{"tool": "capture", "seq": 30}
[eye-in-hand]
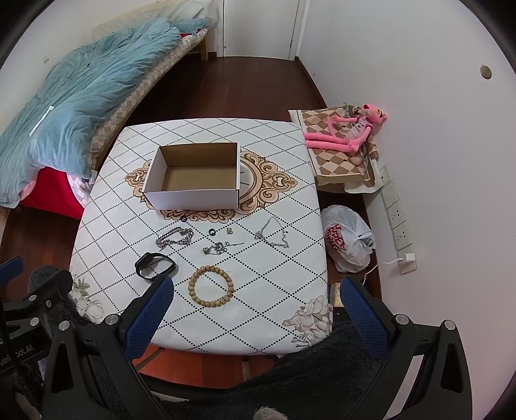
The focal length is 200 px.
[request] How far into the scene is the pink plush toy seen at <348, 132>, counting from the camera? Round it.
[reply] 30 inches.
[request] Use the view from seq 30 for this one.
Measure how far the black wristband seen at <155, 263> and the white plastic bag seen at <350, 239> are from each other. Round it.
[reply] 25 inches.
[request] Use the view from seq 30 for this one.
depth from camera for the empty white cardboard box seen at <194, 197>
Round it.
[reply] 13 inches.
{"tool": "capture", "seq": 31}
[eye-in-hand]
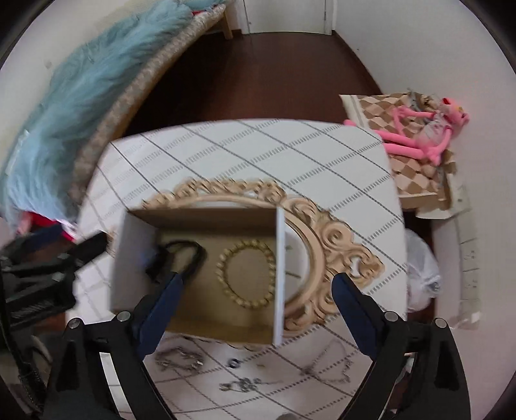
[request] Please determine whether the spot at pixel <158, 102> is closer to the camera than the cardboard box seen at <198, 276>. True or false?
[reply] False.
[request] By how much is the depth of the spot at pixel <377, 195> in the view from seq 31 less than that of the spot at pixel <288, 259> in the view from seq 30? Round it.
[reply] 5 inches.
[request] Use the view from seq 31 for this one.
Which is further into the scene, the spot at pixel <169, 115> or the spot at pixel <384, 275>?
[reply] The spot at pixel <169, 115>.
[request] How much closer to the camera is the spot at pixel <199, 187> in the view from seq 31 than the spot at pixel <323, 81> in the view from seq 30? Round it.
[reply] 38 inches.
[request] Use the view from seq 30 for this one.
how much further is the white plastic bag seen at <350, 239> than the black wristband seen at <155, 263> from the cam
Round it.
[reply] 13 inches.
